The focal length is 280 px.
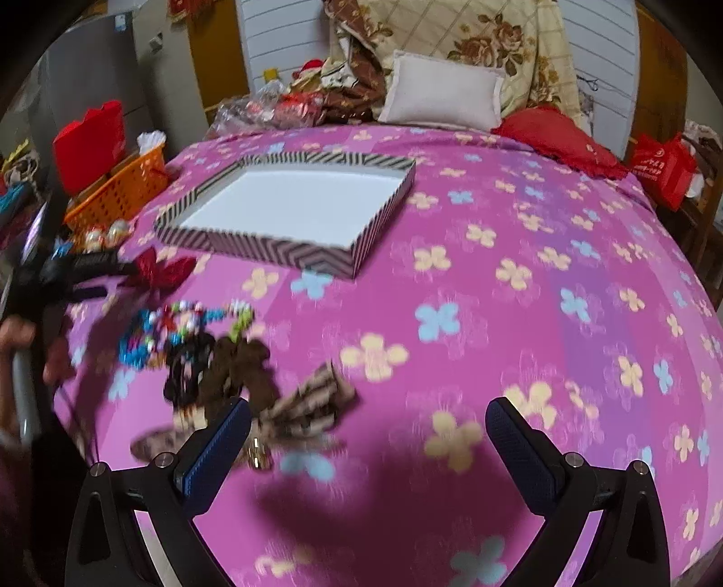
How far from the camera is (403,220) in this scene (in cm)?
30.3

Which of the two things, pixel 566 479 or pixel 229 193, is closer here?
pixel 566 479

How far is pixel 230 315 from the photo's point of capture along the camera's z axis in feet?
0.75

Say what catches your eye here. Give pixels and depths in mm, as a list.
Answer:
- red bow (163,271): 265 mm
- red cushion (556,140): 486 mm
- box (289,208): 337 mm
- leopard bow (307,407): 138 mm

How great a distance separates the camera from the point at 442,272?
9.62 inches

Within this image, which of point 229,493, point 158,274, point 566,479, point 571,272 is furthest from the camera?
point 158,274

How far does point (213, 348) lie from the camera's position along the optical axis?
18.3 cm

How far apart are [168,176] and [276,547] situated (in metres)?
0.77

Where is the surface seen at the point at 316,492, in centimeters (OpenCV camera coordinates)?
(-2.8, 10.1, 14.0)

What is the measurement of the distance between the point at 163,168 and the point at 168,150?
1275 mm

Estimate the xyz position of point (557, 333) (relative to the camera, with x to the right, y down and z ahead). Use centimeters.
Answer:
(16.4, 1.1, 19.5)

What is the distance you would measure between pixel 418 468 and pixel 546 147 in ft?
2.53

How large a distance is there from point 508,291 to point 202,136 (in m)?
1.74

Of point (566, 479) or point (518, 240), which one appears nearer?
point (566, 479)

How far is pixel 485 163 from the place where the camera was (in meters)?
0.43

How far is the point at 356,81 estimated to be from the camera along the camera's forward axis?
721 mm

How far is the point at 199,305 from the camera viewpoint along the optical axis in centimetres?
22.7

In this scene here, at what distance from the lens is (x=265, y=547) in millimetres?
116
